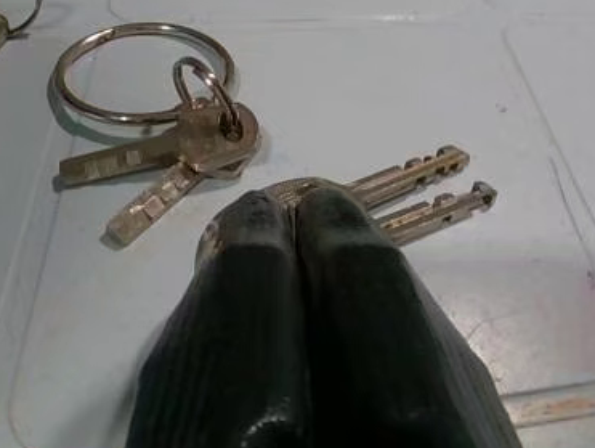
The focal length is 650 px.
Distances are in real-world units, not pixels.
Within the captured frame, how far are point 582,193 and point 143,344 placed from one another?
97 millimetres

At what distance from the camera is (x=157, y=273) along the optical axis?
11.4cm

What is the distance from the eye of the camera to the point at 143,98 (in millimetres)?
142

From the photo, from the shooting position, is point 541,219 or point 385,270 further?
point 541,219

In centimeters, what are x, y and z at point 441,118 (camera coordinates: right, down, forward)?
(3.3, -2.5, 15.3)

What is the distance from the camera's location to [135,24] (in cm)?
15.7

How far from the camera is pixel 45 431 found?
93 millimetres

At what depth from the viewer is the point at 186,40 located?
15.9 centimetres

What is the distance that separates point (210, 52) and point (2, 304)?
0.081 m

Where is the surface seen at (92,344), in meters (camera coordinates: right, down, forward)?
(-0.033, 0.019, 0.103)

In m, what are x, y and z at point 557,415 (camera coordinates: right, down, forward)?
(0.040, 0.030, 0.108)

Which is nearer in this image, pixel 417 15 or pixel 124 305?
pixel 124 305

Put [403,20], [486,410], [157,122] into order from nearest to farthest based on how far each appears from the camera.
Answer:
[486,410] → [157,122] → [403,20]

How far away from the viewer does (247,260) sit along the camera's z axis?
0.266ft

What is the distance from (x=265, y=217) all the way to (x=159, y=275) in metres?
0.024

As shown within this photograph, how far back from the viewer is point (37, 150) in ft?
0.420

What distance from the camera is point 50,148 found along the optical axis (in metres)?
0.129

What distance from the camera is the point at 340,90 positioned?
154mm

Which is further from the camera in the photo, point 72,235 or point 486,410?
point 72,235

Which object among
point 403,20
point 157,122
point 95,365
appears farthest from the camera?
point 403,20

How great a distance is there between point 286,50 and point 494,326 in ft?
0.278

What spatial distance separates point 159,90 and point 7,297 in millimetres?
60
